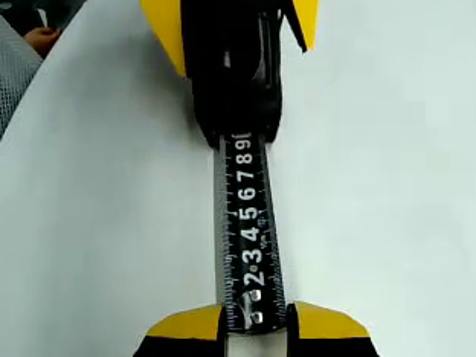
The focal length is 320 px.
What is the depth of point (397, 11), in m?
0.283
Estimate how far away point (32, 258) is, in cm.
13.5
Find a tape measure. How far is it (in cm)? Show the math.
Pixel: (243, 192)
Endpoints: (221, 237), (275, 230)
Size in pixels = √((275 − 221)² + (237 − 230)²) = 54 px
Actual size ≈ 2.3 cm
Depth = focal length × actual size / size in pixels = 320 × 2.3 / 54 = 13.6 cm
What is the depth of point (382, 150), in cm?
17.8
